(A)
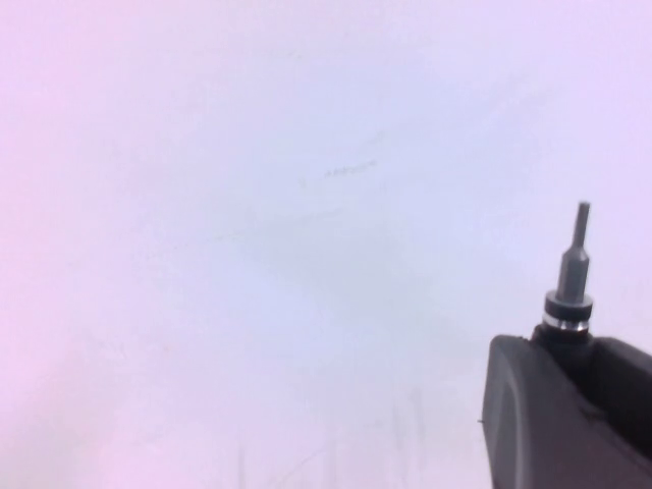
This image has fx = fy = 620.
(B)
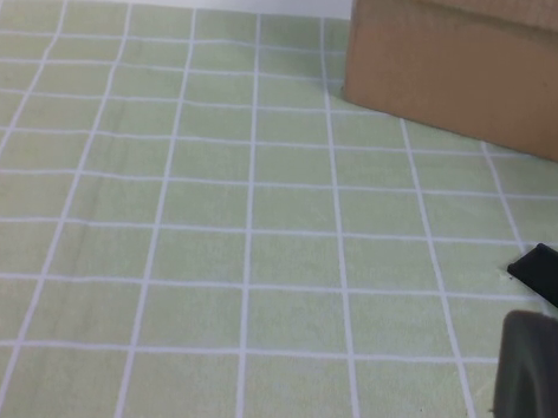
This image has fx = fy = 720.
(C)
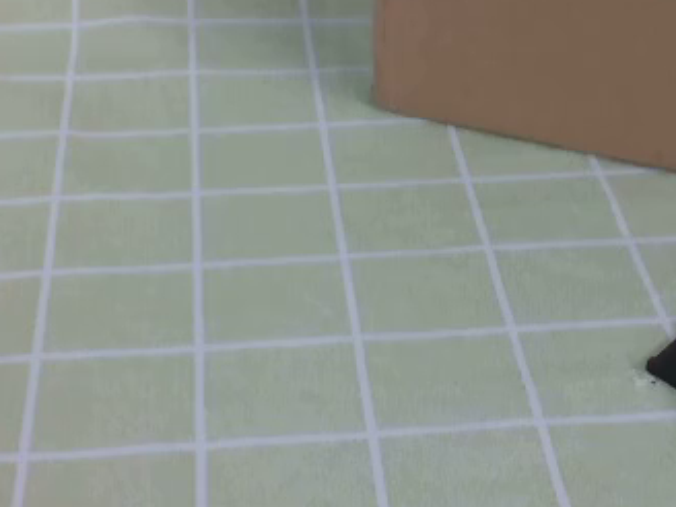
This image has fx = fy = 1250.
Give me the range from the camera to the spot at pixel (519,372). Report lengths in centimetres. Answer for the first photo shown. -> about 9.4 cm
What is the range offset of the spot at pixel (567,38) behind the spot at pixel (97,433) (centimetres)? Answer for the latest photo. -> about 8.2 cm
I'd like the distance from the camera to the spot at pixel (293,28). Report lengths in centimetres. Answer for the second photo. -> about 54.9 cm
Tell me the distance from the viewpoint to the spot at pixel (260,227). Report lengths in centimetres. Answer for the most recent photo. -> about 42.7 cm
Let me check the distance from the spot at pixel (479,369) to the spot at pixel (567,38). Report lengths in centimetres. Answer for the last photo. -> about 13.1 cm
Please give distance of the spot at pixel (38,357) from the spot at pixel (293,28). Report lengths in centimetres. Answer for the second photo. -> about 33.1 cm
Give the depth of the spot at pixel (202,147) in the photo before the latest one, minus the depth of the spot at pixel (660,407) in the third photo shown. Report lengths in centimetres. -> 7.4 cm
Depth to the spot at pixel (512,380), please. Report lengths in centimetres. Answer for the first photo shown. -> about 9.3 cm
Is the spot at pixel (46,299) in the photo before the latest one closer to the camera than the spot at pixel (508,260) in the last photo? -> yes
